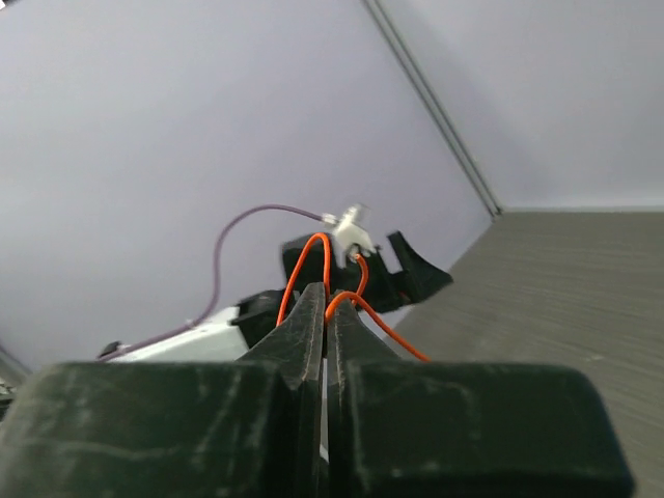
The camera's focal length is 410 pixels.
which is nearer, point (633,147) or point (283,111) point (633,147)
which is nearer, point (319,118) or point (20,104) point (20,104)
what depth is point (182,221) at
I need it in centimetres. 80.1
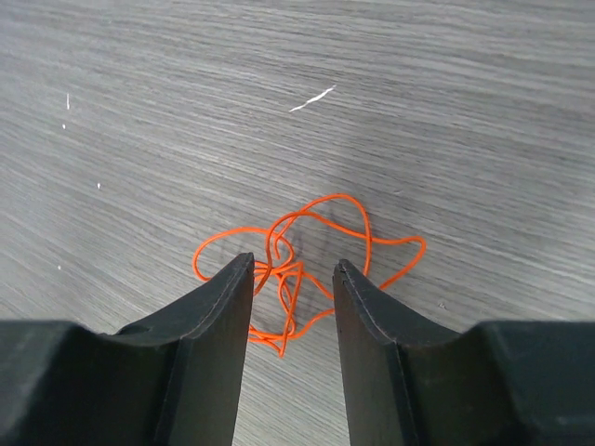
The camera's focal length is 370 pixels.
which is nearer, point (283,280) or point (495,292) point (495,292)
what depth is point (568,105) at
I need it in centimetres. 13.7
